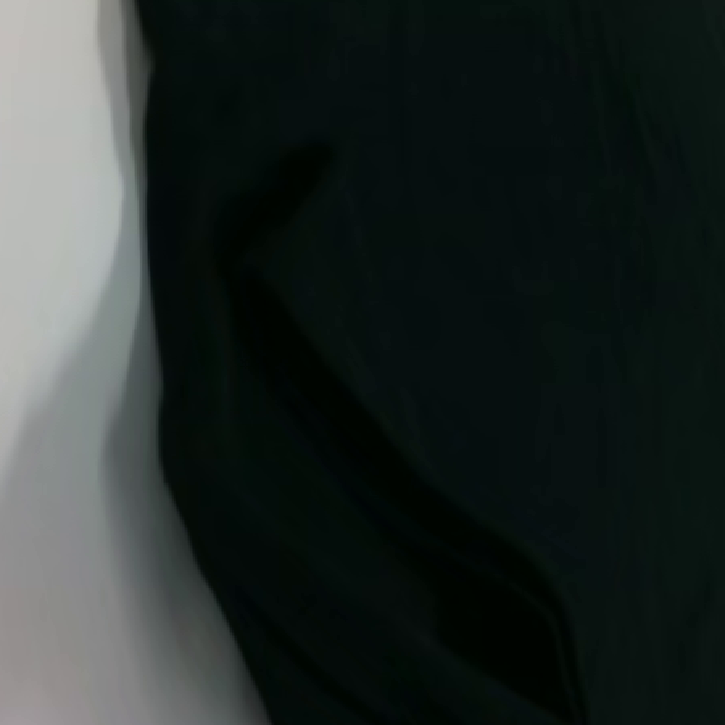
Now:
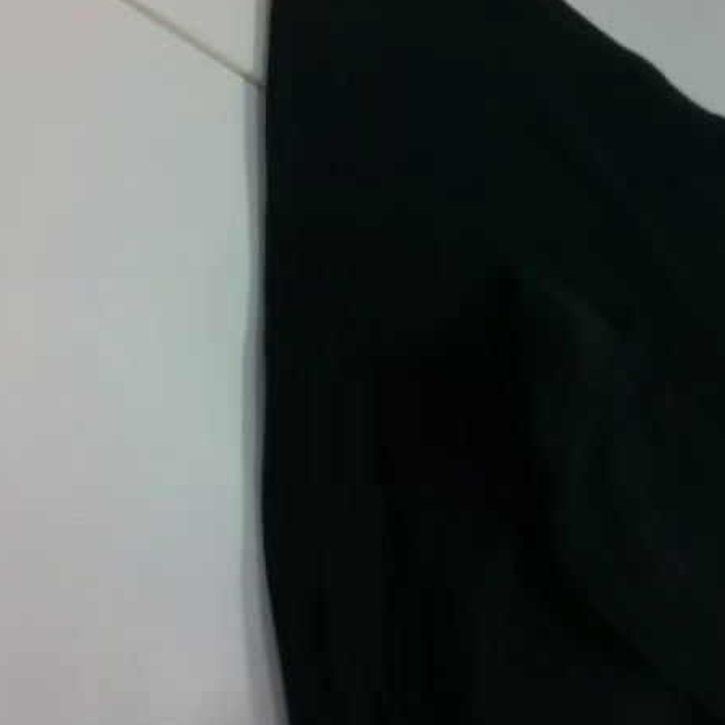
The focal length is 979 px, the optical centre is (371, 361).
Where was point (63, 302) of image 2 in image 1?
out of view
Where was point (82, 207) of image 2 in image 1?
out of view
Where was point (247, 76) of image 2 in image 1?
out of view
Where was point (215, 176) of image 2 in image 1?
out of view
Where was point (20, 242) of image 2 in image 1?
out of view
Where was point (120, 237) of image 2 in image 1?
out of view
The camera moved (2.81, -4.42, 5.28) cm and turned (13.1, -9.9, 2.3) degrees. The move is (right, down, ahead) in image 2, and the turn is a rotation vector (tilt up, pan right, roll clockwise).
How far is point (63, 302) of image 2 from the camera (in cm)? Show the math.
In image 1: out of view, so can't triangulate
Estimated depth ≈ 21.3 cm
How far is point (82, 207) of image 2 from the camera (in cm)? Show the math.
In image 1: out of view, so can't triangulate
Estimated depth ≈ 22.8 cm
